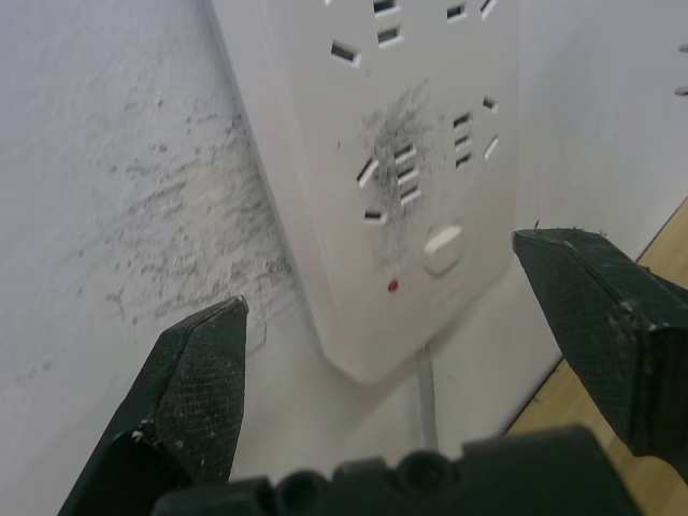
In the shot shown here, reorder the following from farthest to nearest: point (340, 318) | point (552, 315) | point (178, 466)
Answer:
point (340, 318), point (552, 315), point (178, 466)

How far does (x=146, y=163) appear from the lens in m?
0.101

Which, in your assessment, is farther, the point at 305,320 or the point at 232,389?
the point at 305,320

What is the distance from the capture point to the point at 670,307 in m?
0.063

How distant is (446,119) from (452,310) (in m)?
0.070

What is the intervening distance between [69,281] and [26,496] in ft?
0.195

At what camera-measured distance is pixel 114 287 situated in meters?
0.106

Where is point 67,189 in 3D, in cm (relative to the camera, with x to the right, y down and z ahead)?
(-6.2, -1.5, 9.4)

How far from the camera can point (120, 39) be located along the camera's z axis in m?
0.091

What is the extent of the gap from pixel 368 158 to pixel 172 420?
77 mm

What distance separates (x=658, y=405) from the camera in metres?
0.065

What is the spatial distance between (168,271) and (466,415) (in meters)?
0.178

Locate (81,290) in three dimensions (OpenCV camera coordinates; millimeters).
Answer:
(-64, 8, 102)

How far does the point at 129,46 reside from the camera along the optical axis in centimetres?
9.2

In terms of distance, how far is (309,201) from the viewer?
0.109 metres

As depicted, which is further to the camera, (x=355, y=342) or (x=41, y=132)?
(x=355, y=342)

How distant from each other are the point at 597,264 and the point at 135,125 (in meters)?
0.101

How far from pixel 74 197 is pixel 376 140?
74 mm

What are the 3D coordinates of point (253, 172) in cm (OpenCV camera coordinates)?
(-2.5, -2.3, 11.5)

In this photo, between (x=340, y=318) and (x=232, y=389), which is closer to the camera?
(x=232, y=389)

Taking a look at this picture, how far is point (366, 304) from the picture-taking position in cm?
13.2

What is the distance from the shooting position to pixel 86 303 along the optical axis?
10.3 centimetres

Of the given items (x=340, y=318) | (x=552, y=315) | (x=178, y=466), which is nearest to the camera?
(x=178, y=466)
